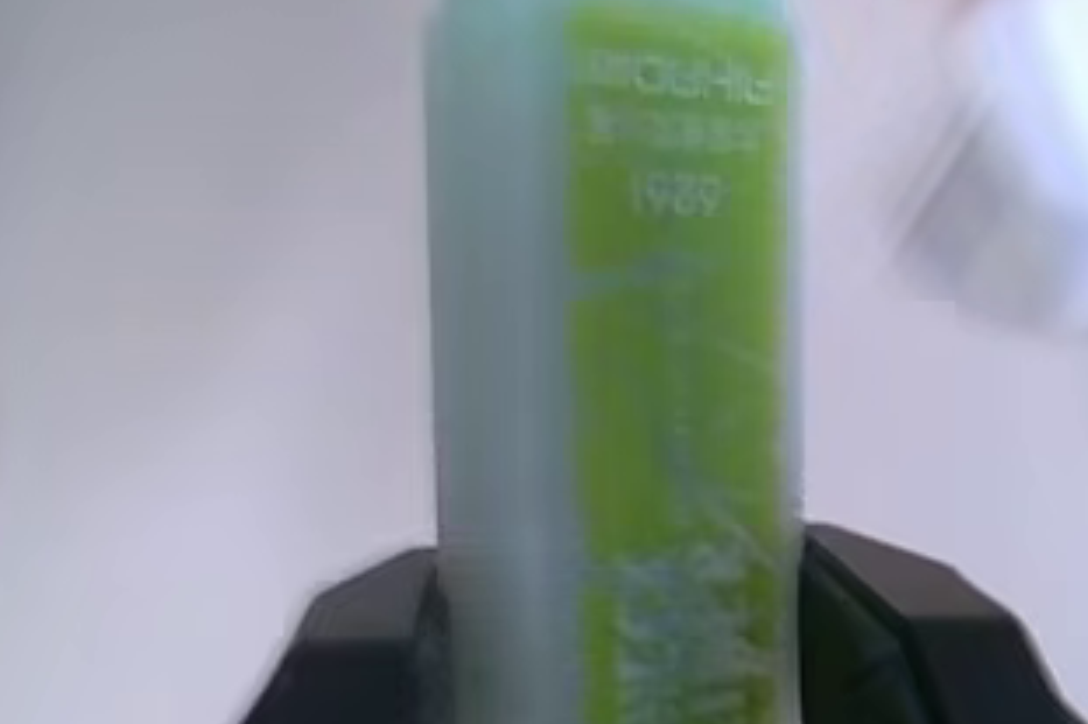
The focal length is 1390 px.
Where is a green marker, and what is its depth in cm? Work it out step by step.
Pixel: (613, 355)
Edges: (452, 606), (792, 601)
Size in the image = √((792 − 452)² + (606 − 601)²) = 340 px
Physical size ≈ 2.3 cm
Depth = focal length × physical size / size in the image = 1390 × 2.3 / 340 = 9.4 cm
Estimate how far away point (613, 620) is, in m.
0.089
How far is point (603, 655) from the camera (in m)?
0.089
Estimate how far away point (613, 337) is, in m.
0.089
